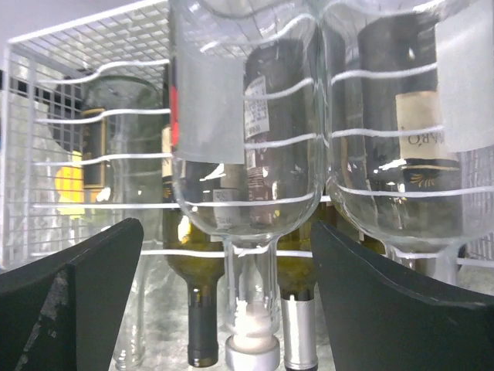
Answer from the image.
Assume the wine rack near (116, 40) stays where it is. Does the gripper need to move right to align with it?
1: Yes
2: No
2
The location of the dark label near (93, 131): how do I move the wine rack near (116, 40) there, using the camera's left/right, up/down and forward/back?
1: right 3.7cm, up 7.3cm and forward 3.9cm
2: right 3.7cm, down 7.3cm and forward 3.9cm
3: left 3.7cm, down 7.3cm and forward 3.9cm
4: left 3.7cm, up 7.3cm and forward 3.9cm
3
